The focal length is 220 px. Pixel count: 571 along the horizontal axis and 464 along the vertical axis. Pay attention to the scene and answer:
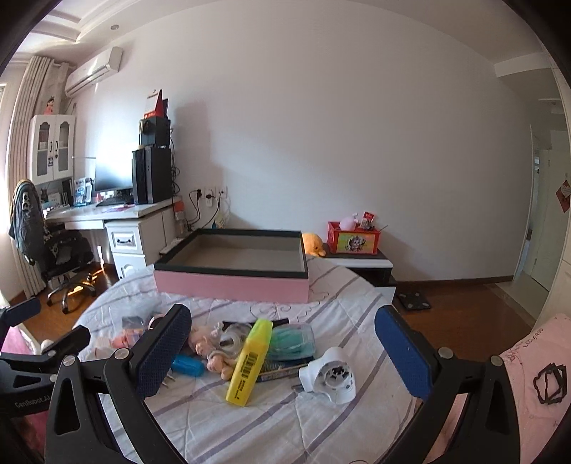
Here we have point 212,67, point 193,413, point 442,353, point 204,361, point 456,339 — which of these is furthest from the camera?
point 212,67

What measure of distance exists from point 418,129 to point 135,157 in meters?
2.035

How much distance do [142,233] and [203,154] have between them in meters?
0.717

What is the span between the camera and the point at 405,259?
1636 mm

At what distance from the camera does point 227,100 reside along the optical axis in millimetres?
1296

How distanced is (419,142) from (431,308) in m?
1.326

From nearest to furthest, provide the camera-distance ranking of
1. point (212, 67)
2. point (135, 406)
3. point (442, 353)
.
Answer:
1. point (135, 406)
2. point (442, 353)
3. point (212, 67)

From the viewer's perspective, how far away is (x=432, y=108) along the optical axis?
4.014 ft

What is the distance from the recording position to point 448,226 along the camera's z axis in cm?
152.8

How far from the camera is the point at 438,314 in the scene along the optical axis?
4.390 feet

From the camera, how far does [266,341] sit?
22.4 cm

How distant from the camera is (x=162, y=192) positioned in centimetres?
130.3

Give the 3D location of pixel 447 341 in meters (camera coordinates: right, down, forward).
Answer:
(1.120, 0.652, 1.063)

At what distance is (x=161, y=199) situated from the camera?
1313mm

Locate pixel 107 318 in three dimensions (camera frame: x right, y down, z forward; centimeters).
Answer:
(-28.7, 12.3, 26.4)

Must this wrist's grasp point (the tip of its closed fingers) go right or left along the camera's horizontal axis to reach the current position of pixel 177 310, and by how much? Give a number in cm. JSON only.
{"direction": "left", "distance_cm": 5.2}

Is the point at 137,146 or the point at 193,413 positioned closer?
the point at 193,413

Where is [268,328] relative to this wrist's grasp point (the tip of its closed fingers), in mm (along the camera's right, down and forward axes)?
(-16, 57, 105)

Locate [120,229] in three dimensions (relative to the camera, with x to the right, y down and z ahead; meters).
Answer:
(-0.943, -0.087, 1.039)

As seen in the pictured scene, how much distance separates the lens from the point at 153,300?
29.4cm

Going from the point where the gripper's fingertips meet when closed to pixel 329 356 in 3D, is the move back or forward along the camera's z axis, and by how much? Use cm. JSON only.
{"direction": "forward", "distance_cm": 7.0}

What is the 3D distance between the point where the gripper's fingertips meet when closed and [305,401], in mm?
140

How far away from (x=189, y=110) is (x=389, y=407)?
182.5 cm

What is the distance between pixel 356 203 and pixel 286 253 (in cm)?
112.8

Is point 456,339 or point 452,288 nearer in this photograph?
point 456,339

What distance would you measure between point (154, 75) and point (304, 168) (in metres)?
1.532

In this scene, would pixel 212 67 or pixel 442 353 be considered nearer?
pixel 442 353
